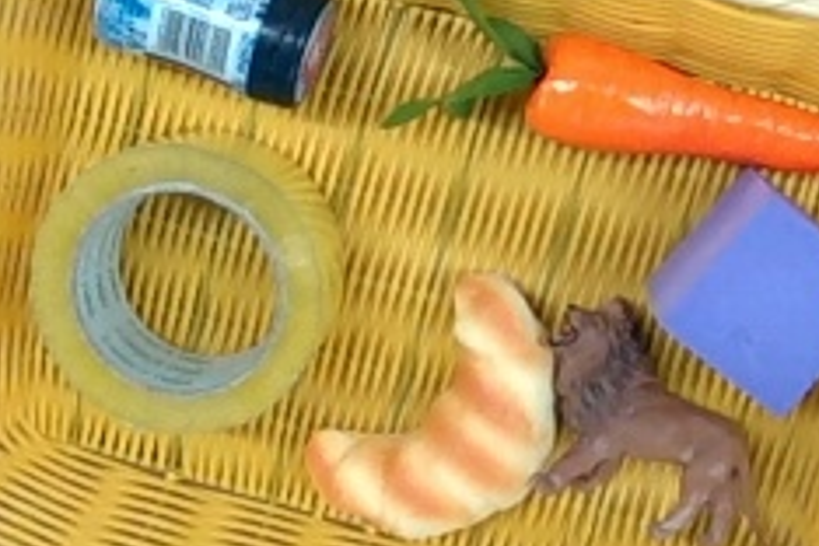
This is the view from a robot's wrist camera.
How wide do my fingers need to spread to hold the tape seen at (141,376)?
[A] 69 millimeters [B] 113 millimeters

B

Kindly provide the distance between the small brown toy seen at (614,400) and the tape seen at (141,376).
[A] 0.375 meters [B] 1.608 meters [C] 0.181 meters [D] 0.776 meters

C

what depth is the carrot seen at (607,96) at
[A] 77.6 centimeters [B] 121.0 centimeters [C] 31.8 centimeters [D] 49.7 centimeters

D

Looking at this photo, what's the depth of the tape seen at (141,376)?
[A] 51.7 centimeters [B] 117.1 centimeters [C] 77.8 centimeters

A

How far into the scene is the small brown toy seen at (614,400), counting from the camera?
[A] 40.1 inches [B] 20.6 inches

B

